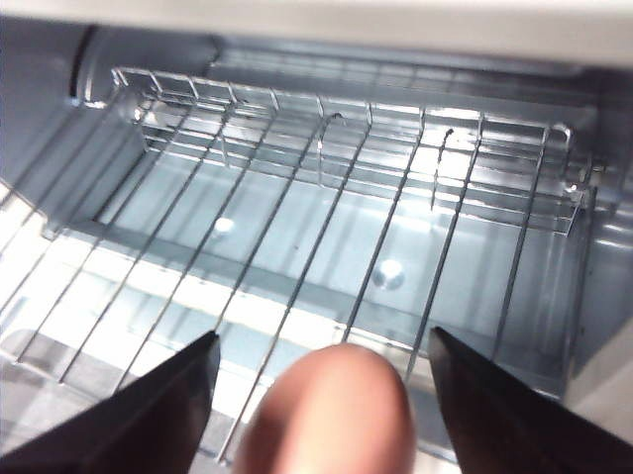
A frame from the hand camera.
For this image, determine the depth of pixel [74, 459]. Answer in cm. Answer: 6.8
Camera-to-pixel [414, 430] range in cm? Answer: 11.1
How much greater is the camera distance to pixel [439, 185] than to pixel [550, 23] in cm? Answer: 18.2
How far off is pixel [160, 239] from whoever took this picture in cm? Answer: 26.6
Calculate the distance from pixel [160, 239] to pixel [414, 430]. Answer in cm. Answer: 19.9
What is the distance between the camera and pixel [512, 152] in cm? Answer: 24.1
depth of pixel [448, 223]
Answer in cm. Answer: 23.4
